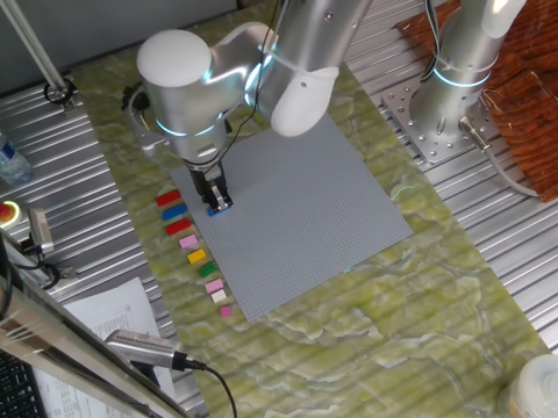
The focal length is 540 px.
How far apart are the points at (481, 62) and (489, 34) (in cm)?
7.3
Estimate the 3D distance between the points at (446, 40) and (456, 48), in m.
0.03
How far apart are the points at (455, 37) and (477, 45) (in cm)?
4.4
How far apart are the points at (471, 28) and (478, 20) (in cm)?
2.5
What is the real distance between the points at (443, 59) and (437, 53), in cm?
2.2
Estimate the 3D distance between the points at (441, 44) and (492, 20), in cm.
13.8
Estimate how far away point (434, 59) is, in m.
1.09
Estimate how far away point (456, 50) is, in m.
1.01
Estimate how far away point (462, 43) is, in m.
0.99
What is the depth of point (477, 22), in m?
0.94
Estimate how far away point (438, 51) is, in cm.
106.0
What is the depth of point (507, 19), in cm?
94.0
